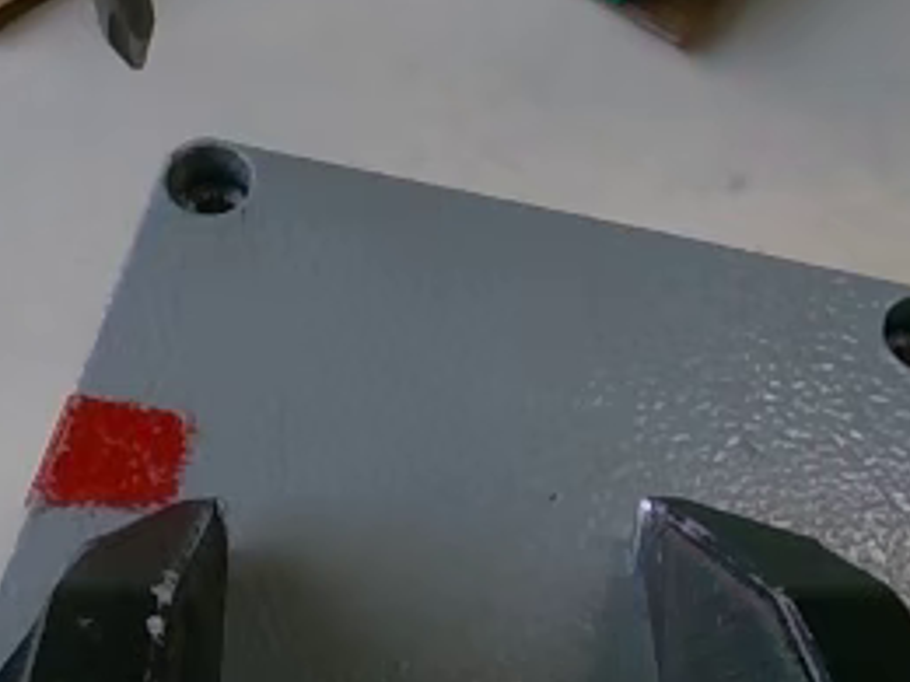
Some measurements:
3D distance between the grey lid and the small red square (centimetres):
3
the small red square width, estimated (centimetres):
1
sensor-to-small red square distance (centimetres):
11
